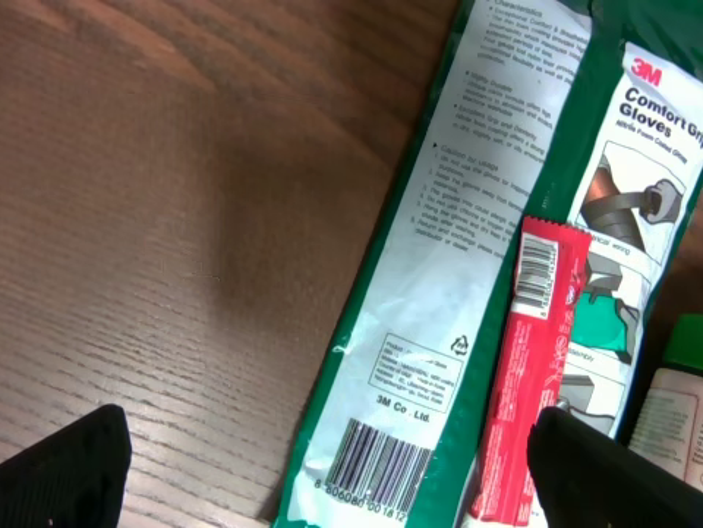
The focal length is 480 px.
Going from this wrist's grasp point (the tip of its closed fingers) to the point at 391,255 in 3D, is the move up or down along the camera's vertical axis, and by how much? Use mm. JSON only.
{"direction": "up", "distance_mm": 37}

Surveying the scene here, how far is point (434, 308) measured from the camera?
0.20 meters

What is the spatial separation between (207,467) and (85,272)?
3.68 inches

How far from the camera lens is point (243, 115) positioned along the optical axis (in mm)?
193

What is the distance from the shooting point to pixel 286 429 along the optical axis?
0.653 feet

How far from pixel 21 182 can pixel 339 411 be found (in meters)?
0.15

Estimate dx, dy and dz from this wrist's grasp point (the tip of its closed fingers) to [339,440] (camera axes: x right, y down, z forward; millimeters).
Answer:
(1, 38, 98)

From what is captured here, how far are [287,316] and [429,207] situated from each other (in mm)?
73

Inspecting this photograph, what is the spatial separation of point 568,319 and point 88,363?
0.20 metres

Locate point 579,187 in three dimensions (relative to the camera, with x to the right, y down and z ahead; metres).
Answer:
(0.096, -0.033, 0.206)

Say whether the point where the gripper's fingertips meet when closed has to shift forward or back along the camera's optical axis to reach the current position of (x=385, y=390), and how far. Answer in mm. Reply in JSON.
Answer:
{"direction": "forward", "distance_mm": 99}

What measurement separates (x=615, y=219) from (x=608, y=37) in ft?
0.26

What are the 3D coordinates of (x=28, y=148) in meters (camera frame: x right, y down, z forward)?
(-0.126, -0.045, 0.178)

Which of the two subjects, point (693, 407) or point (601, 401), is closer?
point (693, 407)

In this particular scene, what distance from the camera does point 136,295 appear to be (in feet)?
0.61

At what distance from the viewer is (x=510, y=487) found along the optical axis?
0.632 ft

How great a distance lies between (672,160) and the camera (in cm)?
21.7

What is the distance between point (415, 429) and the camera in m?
0.19

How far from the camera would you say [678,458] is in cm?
18.6

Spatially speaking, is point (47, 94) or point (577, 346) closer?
point (47, 94)

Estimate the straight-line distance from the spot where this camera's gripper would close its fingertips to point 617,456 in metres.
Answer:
0.05

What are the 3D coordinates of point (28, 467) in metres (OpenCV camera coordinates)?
(-0.046, 0.029, 0.065)

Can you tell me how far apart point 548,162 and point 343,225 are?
9.0 cm

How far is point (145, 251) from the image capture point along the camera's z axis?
0.19 metres
